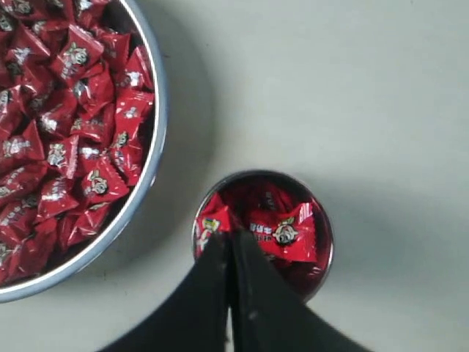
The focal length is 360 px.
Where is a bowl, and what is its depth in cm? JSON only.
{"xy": [124, 12], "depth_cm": 22.9}
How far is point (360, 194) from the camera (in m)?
0.239
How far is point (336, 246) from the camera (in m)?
0.238
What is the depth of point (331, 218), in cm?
23.9
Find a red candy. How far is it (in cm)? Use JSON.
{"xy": [62, 152], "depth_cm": 23.6}
